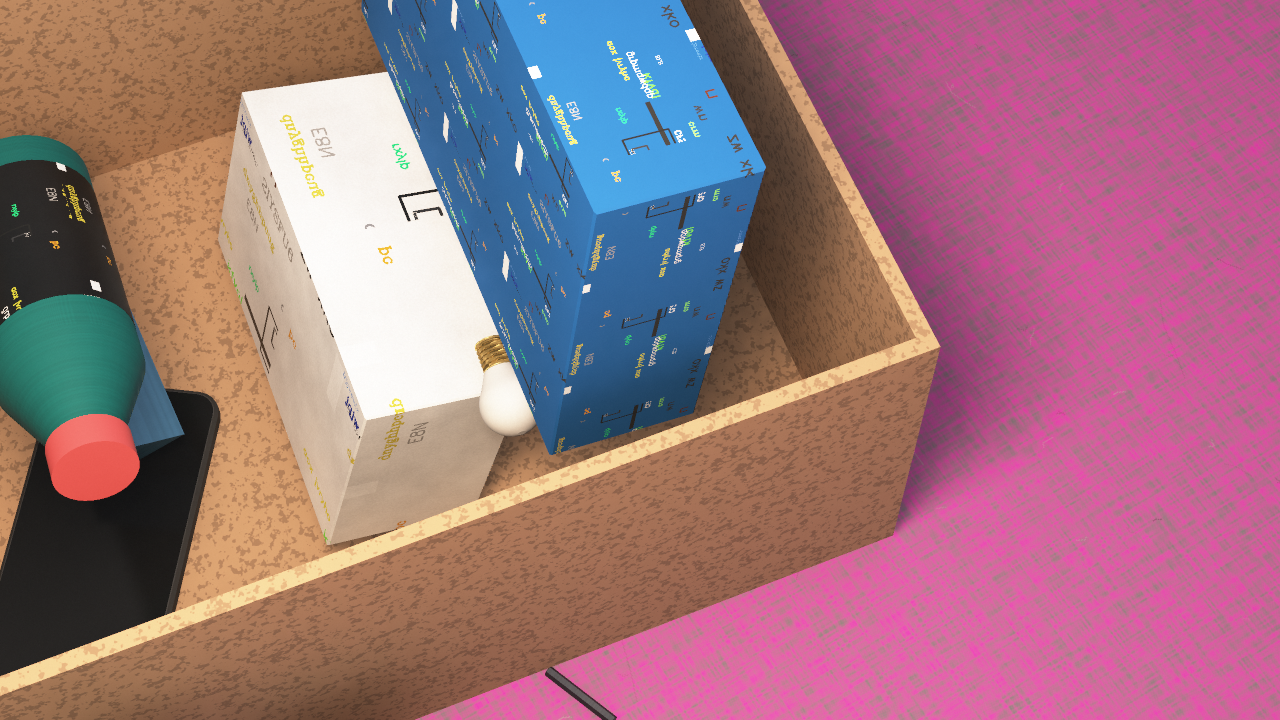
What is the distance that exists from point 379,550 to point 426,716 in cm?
17.0

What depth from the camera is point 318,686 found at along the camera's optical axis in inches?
29.83

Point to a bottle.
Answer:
(65, 321)

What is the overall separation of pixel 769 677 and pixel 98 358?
0.962 ft

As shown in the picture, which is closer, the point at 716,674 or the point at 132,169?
the point at 716,674

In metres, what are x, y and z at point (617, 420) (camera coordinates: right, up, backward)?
(-0.008, -0.022, -0.747)

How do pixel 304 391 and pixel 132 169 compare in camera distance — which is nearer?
pixel 304 391

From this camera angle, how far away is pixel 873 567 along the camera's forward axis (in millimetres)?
856

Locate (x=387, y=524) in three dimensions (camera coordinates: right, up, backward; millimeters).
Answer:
(-102, -67, -844)

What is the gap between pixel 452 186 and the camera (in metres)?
0.780

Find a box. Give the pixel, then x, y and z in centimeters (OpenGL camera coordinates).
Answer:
(358, 304), at (-10.6, 2.1, -78.5)

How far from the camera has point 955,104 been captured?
37.73 inches

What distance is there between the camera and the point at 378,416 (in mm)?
761

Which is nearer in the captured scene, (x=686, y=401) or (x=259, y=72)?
(x=686, y=401)

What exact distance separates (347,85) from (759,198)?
0.173 metres

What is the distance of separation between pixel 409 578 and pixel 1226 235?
42.4 centimetres

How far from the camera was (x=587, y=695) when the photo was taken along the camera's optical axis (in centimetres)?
82.9

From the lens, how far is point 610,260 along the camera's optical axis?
64.8cm

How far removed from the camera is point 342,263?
2.601ft
